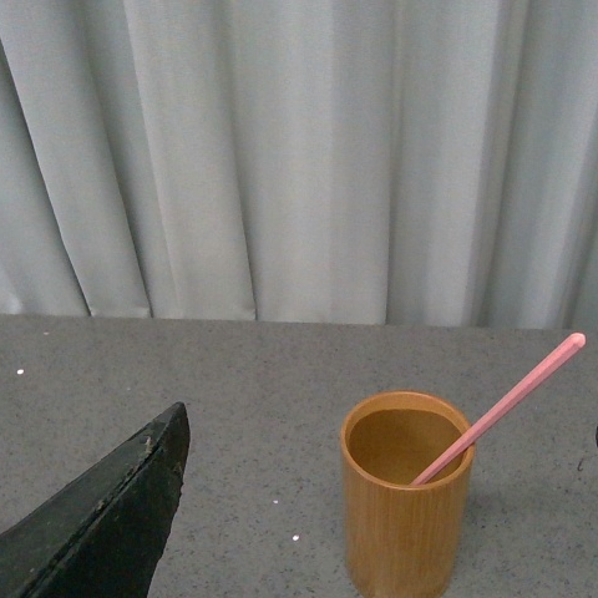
Question: Tool tip moves 20 centimetres along its heading. Still short of the thin pink chopstick at (507, 401) afterwards? Write 1 for yes and 0 for no.
Answer: 0

Question: Which way should the end effector shift to line up with the thin pink chopstick at (507, 401), left or right?
Answer: Right

Question: Left or right: which way must the jaws travel to line up with the tan bamboo-look cylindrical holder at (404, 537)?
Answer: Right

Question: How far must I push the gripper forward so the fingertips line up with the tan bamboo-look cylindrical holder at (404, 537) (centimeters)? A rough figure will do. Write numbers in words.
Answer: Eleven centimetres

Question: wrist cam: the tan bamboo-look cylindrical holder at (404, 537) above or below the jaws' center line, how far
In centimeters, please. A rough figure will do. Write numbers in words.
Answer: Down: twenty centimetres

